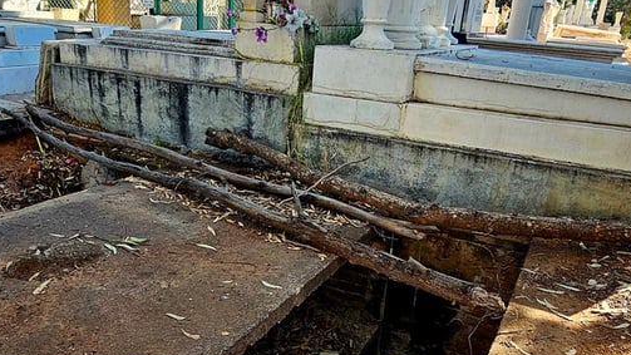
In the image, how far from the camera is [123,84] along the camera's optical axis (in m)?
5.46

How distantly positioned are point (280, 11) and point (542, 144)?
7.69 ft

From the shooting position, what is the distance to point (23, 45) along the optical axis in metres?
7.41

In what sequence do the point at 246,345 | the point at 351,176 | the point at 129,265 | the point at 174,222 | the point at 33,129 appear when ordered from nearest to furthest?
the point at 246,345, the point at 129,265, the point at 174,222, the point at 351,176, the point at 33,129

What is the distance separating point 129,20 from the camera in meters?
12.5

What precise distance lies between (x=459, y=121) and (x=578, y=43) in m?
7.64

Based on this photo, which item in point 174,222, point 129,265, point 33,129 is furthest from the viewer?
point 33,129

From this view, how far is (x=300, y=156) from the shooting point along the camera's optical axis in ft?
15.5

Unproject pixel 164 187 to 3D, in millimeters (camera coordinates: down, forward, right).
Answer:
(88, 4170, -1217)

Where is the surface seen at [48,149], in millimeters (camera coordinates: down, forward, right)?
(-280, 5380, -2798)

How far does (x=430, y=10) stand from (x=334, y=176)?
8.08 ft

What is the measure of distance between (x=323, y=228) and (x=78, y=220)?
164cm

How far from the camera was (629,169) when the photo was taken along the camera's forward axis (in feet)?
12.4

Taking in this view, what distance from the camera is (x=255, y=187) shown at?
13.3 feet

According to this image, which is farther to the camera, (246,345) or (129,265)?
(129,265)

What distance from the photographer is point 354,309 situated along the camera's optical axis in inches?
172

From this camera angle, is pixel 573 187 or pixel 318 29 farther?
pixel 318 29

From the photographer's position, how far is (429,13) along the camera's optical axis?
18.7ft

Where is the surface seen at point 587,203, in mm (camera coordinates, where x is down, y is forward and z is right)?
(200, 3878, 1937)

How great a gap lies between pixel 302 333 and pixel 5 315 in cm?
221

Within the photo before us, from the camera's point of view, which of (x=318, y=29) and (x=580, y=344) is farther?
(x=318, y=29)

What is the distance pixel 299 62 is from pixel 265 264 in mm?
2195

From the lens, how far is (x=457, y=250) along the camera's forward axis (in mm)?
4027
